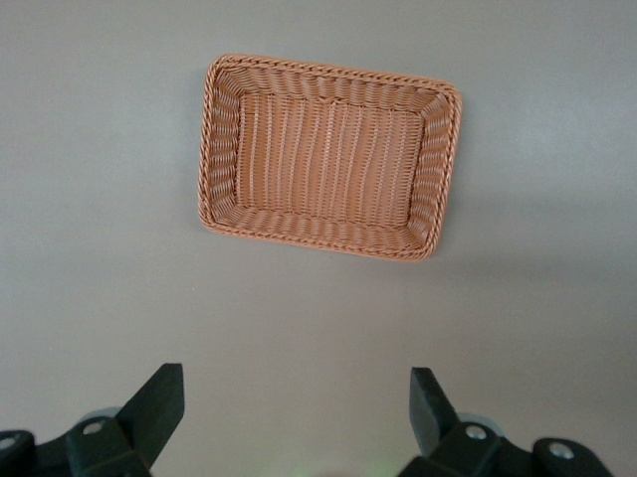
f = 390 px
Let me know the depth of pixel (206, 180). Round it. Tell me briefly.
About 0.54 m from the camera.

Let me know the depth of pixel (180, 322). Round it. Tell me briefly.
About 0.66 m from the camera.

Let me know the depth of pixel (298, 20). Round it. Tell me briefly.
About 0.55 m from the camera.

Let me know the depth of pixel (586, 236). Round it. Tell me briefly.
About 0.58 m from the camera.

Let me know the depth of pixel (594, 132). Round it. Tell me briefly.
About 0.56 m from the camera.

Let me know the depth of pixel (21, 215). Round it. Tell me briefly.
About 0.64 m from the camera.

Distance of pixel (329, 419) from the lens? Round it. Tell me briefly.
Its depth is about 0.67 m.

